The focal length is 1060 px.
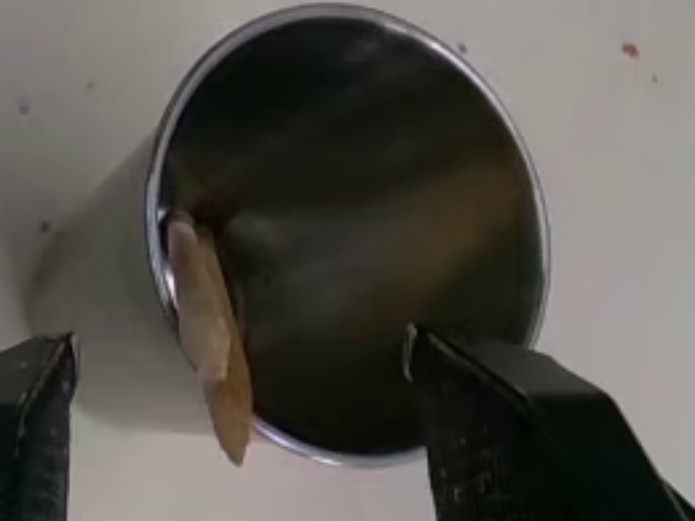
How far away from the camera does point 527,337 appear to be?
0.519 feet

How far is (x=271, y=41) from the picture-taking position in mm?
147

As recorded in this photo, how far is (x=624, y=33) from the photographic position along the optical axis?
32.2 cm

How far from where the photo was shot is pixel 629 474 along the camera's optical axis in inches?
2.88

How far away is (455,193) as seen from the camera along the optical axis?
0.569 feet

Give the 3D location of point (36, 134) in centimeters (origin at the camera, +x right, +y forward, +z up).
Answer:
(-6.4, 21.1, 2.6)

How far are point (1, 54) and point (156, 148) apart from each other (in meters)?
0.098

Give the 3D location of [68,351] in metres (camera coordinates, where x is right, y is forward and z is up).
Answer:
(-0.029, 0.106, -0.009)

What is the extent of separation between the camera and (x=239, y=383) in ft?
0.469

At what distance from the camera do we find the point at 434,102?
167mm

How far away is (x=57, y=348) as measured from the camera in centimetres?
10.1

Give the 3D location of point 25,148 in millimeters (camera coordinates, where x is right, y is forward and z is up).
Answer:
(-66, 210, 23)

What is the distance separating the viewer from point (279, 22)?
0.469 ft
